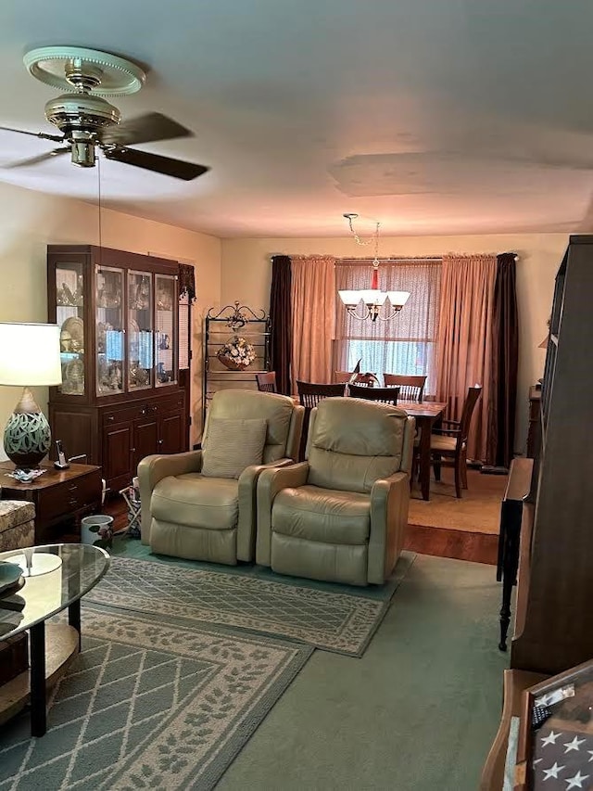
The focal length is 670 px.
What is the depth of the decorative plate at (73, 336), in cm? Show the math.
Edge pixels: (72, 316), (72, 352)
Physical span ≈ 27.5 cm
Span in pixels = 352 - 316 = 36 px
Depth = focal length * physical span / span in pixels = 670 * 27.5 / 36 = 511.8 cm
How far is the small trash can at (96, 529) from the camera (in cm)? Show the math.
Edge pixels: (101, 514), (101, 548)
Physical span ≈ 20.9 cm
Span in pixels = 548 - 514 = 34 px
Depth = focal length * physical span / span in pixels = 670 * 20.9 / 34 = 411.9 cm
